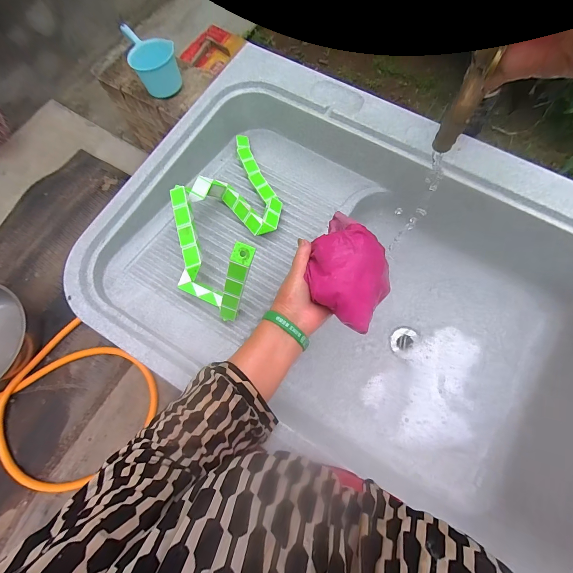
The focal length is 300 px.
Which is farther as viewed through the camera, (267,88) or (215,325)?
(267,88)

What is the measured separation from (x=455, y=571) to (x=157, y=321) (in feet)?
1.360

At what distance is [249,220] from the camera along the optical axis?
495 mm

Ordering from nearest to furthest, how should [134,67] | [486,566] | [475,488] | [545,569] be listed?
[486,566]
[545,569]
[475,488]
[134,67]

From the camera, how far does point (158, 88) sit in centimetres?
105.0

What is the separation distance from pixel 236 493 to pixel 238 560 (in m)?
0.043

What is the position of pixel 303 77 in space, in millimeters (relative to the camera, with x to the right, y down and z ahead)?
(30, -370, 534)

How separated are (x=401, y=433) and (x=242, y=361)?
365mm

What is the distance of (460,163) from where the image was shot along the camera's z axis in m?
0.475

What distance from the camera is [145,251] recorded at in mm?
494

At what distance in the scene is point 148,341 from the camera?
41.6cm

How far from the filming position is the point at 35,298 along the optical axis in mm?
1158

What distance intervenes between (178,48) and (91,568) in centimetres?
259.3

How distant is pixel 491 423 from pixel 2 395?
1405mm

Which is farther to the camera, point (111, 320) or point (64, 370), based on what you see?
point (64, 370)

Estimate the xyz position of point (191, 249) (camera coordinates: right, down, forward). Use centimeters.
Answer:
(-13.7, -5.3, 43.3)

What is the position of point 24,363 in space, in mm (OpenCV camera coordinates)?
(-888, 261, 1022)

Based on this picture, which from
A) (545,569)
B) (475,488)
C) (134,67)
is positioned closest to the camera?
(545,569)

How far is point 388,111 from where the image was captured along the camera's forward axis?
0.507m

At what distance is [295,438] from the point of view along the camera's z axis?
0.377 m

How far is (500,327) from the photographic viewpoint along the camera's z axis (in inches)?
23.04

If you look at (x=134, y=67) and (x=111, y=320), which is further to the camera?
(x=134, y=67)

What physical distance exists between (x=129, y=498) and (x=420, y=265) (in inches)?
23.84
